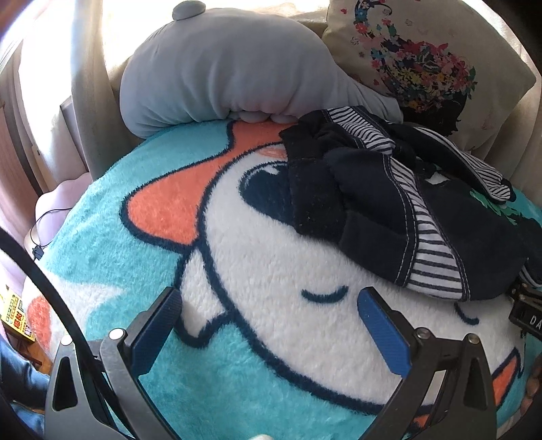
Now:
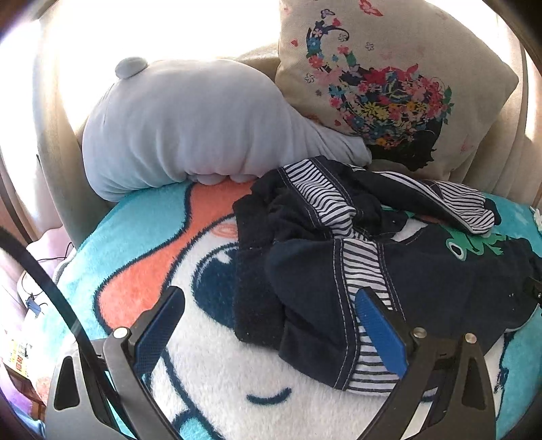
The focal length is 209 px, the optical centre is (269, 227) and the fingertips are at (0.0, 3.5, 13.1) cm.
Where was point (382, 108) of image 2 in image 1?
[416, 74]
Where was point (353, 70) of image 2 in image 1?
[393, 39]
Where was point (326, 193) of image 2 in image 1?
[368, 128]
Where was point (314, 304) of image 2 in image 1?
[376, 193]
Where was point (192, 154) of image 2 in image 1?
[245, 85]
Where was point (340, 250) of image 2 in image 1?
[388, 162]
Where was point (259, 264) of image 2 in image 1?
[315, 166]
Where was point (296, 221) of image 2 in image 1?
[344, 143]
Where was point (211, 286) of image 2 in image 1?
[260, 189]
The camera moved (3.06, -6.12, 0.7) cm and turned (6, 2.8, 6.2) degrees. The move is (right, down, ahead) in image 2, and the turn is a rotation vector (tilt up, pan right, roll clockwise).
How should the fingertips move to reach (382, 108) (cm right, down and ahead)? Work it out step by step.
Match in image 1: (416, 74)
Lens distortion: too large to triangulate
Depth by eye ≈ 18.5 cm
Right of the camera ≈ 13.0 cm
Down from the camera ≈ -13.7 cm
Offset = (right, down, depth) − fingertips = (13.0, -13.7, 18.5) − (0.0, 3.5, 13.1) = (13.0, -17.2, 5.4) cm
Between the fingers? no
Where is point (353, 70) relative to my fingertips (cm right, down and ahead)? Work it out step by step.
Match in image 1: (393, 39)
Lens distortion: too large to triangulate
Depth by eye ≈ 16.2 cm
Right of the camera ≈ 9.0 cm
Down from the camera ≈ -16.8 cm
Offset = (right, down, depth) − fingertips = (9.0, -16.8, 16.2) − (0.0, 3.5, 13.1) = (9.0, -20.3, 3.1) cm
Between the fingers? no
